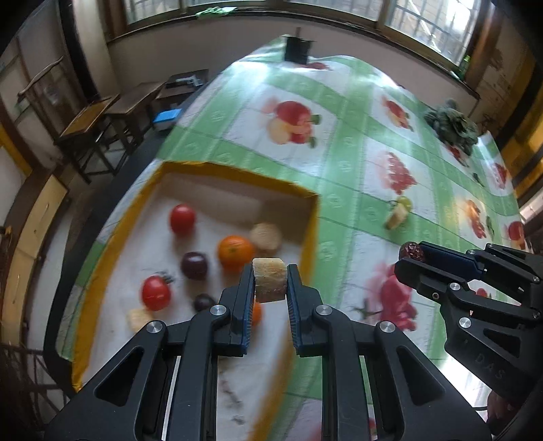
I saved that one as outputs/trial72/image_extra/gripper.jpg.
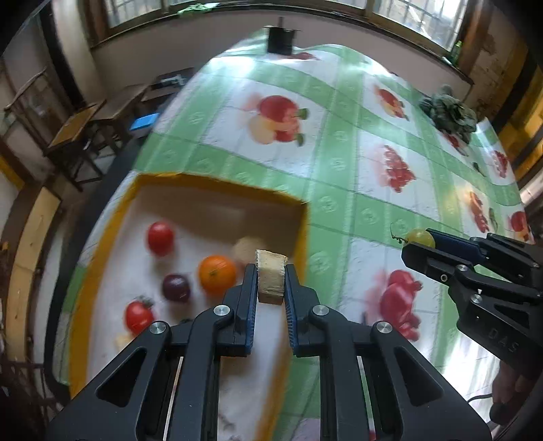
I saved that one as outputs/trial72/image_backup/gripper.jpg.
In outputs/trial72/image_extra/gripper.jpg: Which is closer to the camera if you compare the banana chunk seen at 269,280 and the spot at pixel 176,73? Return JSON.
{"answer": "banana chunk seen at 269,280"}
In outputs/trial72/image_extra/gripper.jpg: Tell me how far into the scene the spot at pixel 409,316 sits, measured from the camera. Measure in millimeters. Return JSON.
{"answer_mm": 185}
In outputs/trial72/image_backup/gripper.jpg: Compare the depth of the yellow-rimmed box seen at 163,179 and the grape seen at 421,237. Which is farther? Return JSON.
{"answer": "yellow-rimmed box"}
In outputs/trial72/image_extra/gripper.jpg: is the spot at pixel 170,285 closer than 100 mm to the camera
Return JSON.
{"answer": false}
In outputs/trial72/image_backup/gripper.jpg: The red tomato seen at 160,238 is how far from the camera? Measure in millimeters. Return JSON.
{"answer_mm": 173}
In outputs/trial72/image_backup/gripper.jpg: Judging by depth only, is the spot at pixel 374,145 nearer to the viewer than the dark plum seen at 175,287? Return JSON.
{"answer": false}
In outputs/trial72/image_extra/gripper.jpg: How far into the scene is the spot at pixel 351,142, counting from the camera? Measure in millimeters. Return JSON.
{"answer_mm": 305}
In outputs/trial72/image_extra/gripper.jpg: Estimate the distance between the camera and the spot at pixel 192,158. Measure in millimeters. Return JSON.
{"answer_mm": 256}
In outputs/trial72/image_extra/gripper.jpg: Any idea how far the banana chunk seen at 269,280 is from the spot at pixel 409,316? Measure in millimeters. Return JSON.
{"answer_mm": 198}
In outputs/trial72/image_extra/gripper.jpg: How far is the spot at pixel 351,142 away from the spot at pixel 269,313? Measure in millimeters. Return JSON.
{"answer_mm": 280}
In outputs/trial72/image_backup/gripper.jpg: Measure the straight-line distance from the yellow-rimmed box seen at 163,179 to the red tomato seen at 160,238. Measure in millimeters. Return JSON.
{"answer_mm": 63}
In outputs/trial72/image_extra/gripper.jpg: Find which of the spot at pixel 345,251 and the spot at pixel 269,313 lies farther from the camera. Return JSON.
{"answer": "spot at pixel 345,251"}
